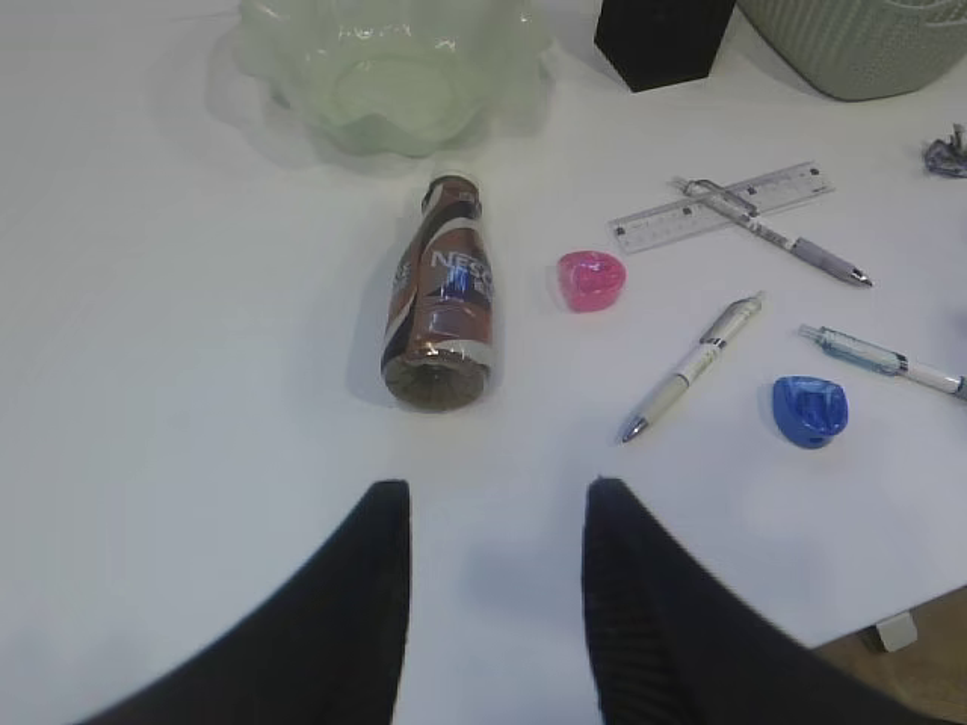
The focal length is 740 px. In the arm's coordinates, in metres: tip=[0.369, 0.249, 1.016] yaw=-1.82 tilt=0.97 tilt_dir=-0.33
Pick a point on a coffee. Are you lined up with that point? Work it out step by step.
Coffee: at (440, 293)
Going straight down, the gripper lands: below the picture
Error right in the picture ≈ -0.005 m
Error up in the picture ≈ 0.197 m
Picture right, in the arm's axes = (cos(yaw), sin(yaw)) = (cos(-1.82), sin(-1.82)) = (-0.247, -0.969)
Picture up, in the arm's axes = (-sin(yaw), cos(yaw)) = (0.969, -0.247)
Move = error right * picture right + error up * picture up = -0.005 * (-0.247, -0.969) + 0.197 * (0.969, -0.247) = (0.192, -0.044) m
New position = tip + move = (0.369, 0.249) + (0.192, -0.044) = (0.561, 0.205) m
Length of the move = sqrt(0.192^2 + (-0.044)^2) = 0.197 m
Lined up (within 0.02 m)? 0.197 >= 0.02, so no
